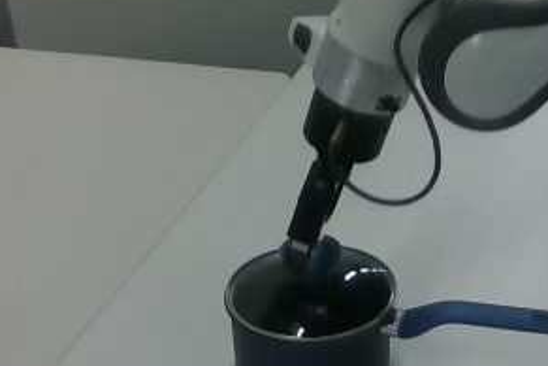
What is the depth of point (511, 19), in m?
0.820
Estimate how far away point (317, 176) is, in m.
1.016
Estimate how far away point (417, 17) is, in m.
0.915
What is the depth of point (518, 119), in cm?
86.6
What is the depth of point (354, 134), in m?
0.988
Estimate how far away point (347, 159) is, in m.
1.004
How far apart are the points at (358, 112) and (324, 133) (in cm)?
3.4
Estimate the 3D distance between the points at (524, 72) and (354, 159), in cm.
21.1
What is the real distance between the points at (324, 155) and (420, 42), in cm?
12.9
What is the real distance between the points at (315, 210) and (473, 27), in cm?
23.4
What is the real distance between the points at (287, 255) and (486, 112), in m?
0.266
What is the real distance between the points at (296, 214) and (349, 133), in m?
0.083
